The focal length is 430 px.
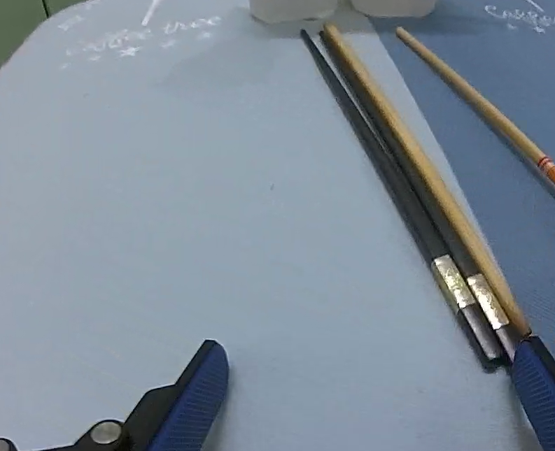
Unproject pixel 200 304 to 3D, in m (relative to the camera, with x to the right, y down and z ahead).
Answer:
(-0.026, 0.026, 0.141)

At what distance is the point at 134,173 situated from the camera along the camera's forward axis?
189 mm

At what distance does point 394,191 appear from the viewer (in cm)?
16.2

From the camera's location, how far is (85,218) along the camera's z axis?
0.175m

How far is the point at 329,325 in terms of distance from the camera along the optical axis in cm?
13.1

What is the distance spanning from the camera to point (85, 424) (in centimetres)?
11.7

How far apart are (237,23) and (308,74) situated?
98 mm

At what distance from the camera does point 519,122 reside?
18.8 cm

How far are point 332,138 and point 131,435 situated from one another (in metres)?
0.150

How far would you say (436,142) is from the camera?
0.597 feet

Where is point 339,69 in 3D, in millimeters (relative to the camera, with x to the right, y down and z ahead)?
(33, -88, 230)

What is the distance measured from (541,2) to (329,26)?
0.229 metres

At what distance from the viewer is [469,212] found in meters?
0.153

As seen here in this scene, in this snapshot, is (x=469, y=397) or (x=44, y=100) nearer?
(x=469, y=397)

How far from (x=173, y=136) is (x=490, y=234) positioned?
15.0 cm

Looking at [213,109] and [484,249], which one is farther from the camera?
[213,109]

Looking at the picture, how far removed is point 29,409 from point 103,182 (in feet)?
0.347

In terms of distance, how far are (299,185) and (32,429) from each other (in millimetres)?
138

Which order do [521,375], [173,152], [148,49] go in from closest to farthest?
1. [521,375]
2. [173,152]
3. [148,49]

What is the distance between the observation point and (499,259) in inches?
5.43

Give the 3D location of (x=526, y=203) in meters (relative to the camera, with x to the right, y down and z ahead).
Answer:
(0.101, -0.009, 0.154)

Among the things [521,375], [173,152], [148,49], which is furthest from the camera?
[148,49]

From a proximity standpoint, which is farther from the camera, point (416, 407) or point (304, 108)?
point (304, 108)
